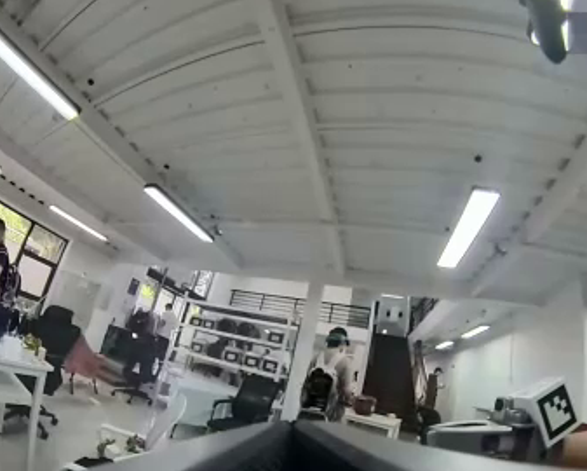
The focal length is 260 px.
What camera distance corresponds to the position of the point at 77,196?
3.589 m

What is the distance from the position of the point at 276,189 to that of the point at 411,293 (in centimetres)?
258.8

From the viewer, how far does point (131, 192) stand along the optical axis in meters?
3.466

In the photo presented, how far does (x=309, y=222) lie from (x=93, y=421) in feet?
11.449

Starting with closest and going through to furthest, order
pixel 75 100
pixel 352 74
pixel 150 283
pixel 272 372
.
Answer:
pixel 352 74 → pixel 75 100 → pixel 272 372 → pixel 150 283

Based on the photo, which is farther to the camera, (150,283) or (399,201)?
(150,283)

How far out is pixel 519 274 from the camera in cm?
291.6

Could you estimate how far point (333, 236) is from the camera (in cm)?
319.1

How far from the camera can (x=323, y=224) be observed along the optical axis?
294.9cm

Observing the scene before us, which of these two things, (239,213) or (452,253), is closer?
(452,253)

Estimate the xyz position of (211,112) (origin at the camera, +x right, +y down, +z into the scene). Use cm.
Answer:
(-66.8, -104.5, 212.3)

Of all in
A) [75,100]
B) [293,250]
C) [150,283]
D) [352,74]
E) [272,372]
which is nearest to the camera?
[352,74]

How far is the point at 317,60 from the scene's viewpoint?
62.87 inches

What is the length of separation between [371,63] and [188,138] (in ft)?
5.651

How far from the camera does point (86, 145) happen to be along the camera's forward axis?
263.0 cm

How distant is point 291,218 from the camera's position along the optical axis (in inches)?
131.65

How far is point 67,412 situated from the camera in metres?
1.924

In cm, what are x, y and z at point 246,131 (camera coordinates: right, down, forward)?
(-40.0, -91.0, 226.7)

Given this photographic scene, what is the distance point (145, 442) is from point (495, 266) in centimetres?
386.2

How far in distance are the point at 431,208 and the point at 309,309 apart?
2336mm

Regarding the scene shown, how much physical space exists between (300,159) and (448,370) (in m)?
4.940

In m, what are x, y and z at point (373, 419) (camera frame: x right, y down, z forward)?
(0.983, 2.142, 2.537)
